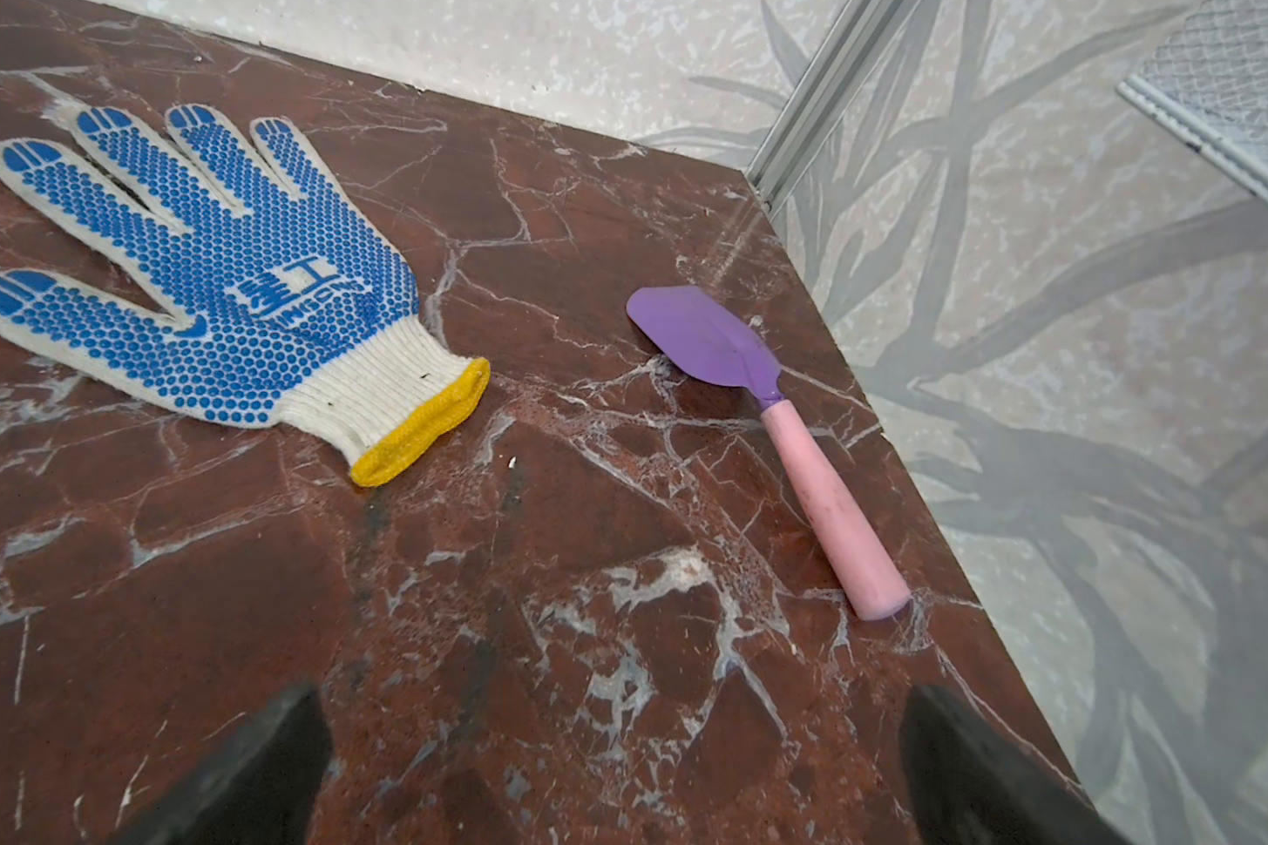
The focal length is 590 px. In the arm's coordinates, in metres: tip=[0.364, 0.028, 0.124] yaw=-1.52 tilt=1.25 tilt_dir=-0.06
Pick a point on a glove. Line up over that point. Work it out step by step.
Glove: at (218, 283)
Going straight down, the gripper lands at: (475, 830)
Error right in the image ≈ -0.136 m
Error up in the image ≈ 0.168 m
Image right, in the arm's axes = (cos(yaw), sin(yaw)) = (cos(-1.52), sin(-1.52)) = (0.051, -0.999)
Image up, in the arm's axes = (-sin(yaw), cos(yaw)) = (0.999, 0.051)
Move = error right · image right + error up · image up = -0.136 · (0.051, -0.999) + 0.168 · (0.999, 0.051) = (0.161, 0.144) m
Goal = tip + move = (0.364, 0.028) + (0.161, 0.144) = (0.525, 0.172) m
Length of the move = √(0.161² + 0.144²) = 0.216 m
Lined up already (within 0.02 m)? 0.216 ≥ 0.02, so no
